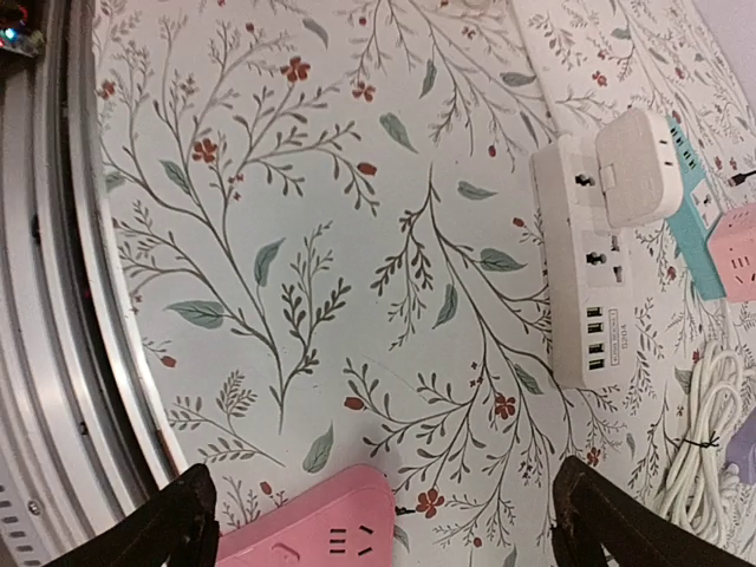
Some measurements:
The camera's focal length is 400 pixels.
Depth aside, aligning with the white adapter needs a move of 14.3 centimetres to the right and 6.7 centimetres up.
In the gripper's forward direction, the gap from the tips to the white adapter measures 13.3 centimetres.
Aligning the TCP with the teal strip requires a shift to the right.
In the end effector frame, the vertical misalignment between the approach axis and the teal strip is 2.4 centimetres up.
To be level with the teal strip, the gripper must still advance 18.0 centimetres.
